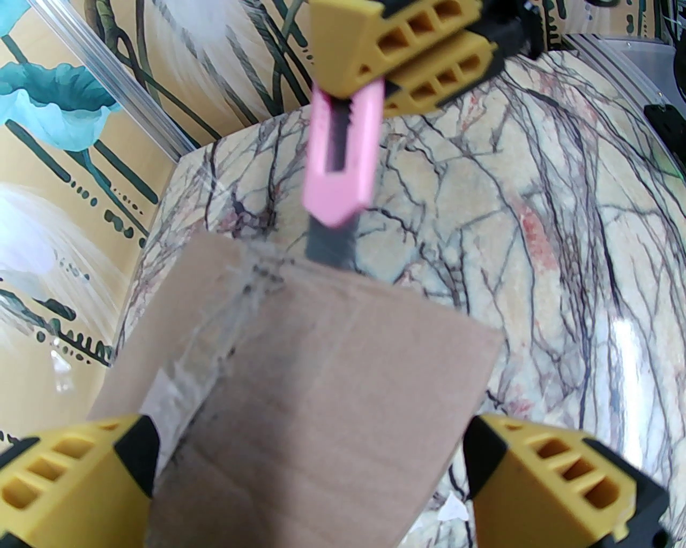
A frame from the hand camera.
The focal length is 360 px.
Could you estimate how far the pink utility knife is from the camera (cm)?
11.7 centimeters

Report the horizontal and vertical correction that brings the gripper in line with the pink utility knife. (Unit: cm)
right 1.8 centimeters, up 6.0 centimeters

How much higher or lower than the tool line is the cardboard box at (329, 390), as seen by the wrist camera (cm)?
up 1.5 centimeters

